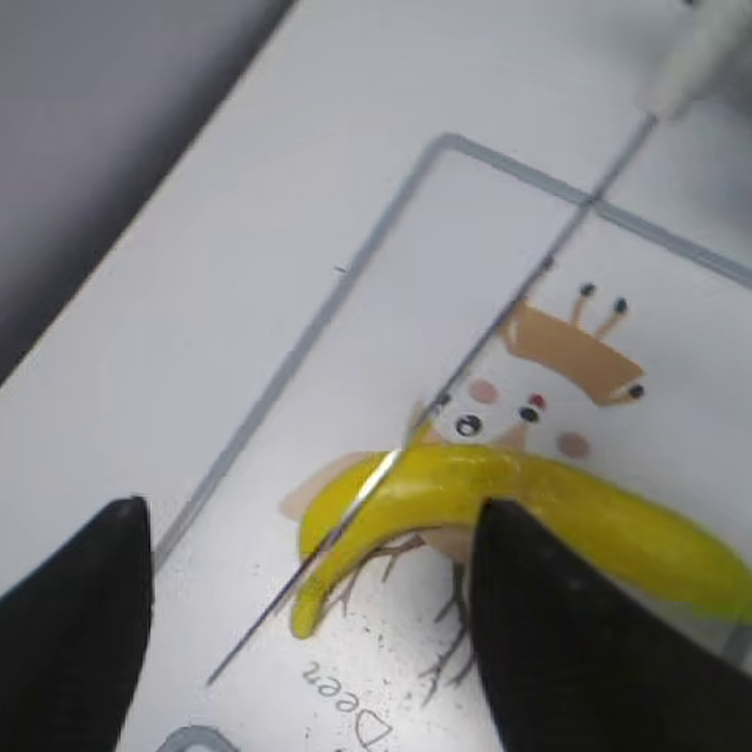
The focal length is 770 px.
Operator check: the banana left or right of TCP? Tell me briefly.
Right, that's it.
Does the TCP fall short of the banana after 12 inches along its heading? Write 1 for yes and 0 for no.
0
